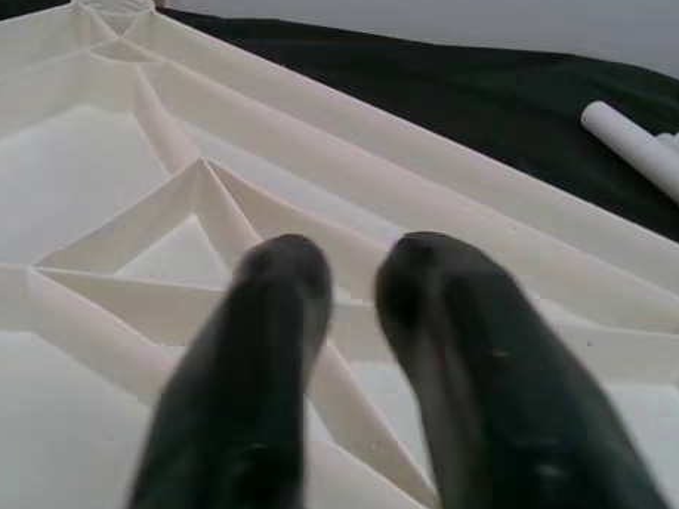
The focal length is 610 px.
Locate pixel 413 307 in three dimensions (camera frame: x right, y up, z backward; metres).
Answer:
(0.011, -0.008, -0.087)

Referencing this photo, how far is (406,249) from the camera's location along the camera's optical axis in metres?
0.09

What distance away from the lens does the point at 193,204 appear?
0.29 meters

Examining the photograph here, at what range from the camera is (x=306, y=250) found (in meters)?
0.09

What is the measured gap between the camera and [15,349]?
0.695ft

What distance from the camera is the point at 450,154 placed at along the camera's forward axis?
33.6 cm

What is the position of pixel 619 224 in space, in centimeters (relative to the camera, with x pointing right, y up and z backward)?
(15.1, 1.7, -32.6)

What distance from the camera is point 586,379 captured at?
0.07 meters

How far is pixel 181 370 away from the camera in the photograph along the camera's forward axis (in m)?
0.07

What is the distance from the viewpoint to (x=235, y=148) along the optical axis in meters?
0.34

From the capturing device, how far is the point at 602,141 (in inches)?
20.69

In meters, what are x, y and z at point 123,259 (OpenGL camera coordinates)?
(-0.095, -0.002, -0.257)
